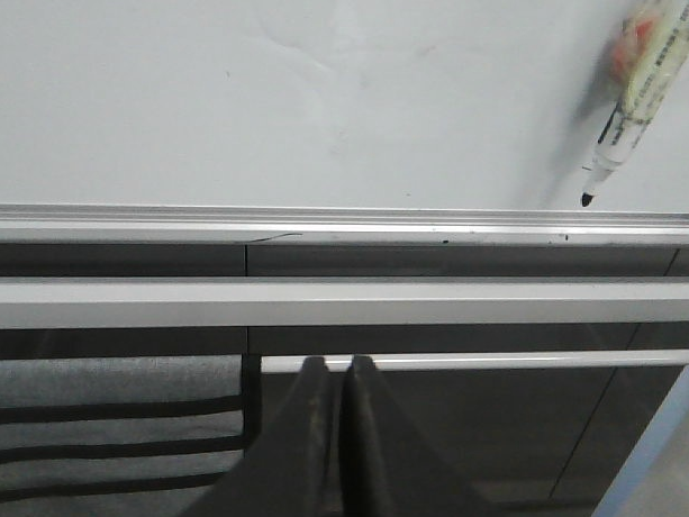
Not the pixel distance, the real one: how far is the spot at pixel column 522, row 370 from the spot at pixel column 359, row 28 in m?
0.251 m

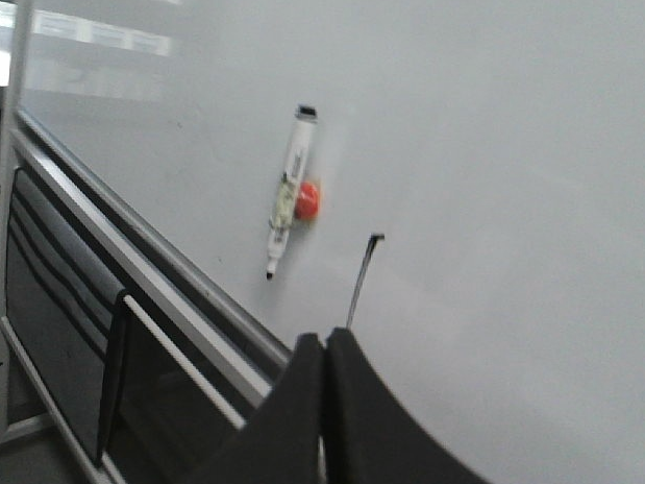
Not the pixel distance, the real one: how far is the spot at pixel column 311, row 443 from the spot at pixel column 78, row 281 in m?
0.692 m

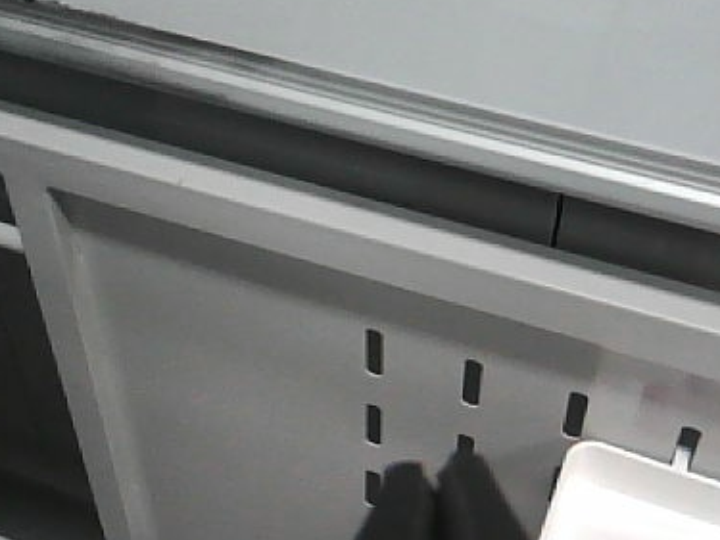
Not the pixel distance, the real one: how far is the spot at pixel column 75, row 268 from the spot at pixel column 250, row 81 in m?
0.140 m

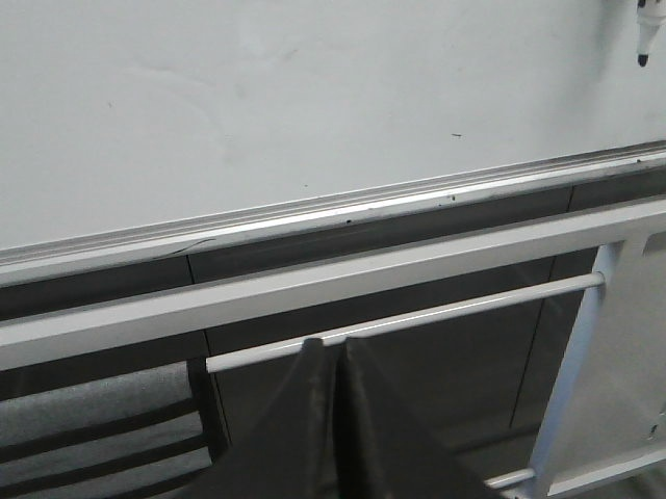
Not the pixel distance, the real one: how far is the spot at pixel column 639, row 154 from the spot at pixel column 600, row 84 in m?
0.064 m

